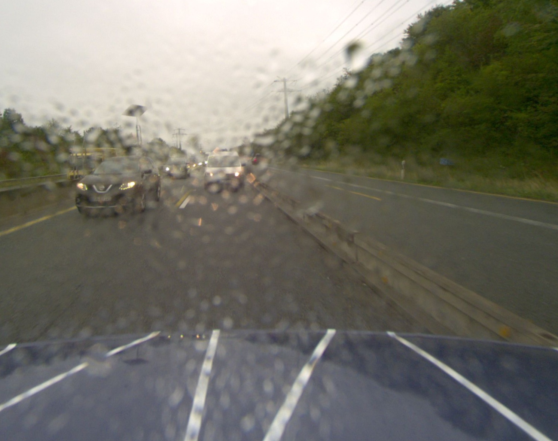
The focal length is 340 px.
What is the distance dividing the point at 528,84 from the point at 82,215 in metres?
18.5

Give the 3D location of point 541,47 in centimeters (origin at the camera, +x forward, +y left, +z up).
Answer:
(1396, -969, 663)

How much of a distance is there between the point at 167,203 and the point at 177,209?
1.49 metres

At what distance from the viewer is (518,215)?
9.58 m

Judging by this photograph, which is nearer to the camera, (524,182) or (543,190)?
(543,190)

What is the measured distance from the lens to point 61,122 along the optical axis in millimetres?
59786

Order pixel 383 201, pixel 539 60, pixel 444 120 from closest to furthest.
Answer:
pixel 383 201 → pixel 539 60 → pixel 444 120

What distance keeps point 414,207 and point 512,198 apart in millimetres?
3781

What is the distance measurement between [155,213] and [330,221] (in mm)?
5061

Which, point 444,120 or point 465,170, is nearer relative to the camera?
point 465,170

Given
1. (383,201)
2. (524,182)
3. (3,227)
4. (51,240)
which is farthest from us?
(524,182)

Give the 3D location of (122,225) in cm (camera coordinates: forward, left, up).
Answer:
(813, 397, -17)

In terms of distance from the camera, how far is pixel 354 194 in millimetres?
14141

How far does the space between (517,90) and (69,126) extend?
80.1 m

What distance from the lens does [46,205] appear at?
34.5 ft

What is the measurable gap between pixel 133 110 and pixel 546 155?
2767 centimetres

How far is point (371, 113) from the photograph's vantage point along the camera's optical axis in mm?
31033

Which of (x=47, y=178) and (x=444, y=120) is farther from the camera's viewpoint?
(x=47, y=178)

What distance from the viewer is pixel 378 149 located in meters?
27.9

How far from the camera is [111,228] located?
7.94 meters

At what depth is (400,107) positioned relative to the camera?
78.1 ft

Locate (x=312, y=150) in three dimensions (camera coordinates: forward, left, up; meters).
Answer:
(48.16, -4.19, 9.84)

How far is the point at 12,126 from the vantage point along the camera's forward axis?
47083 mm
